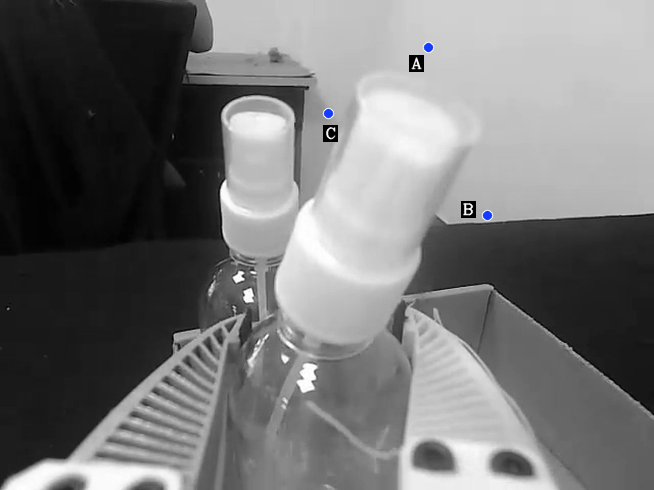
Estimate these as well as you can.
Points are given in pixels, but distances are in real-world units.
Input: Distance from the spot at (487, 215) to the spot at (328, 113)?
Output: Straight line: 35.5 inches.
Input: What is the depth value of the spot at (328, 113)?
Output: Looks like 71.7 inches.
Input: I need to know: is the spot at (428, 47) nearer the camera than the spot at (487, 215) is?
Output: no
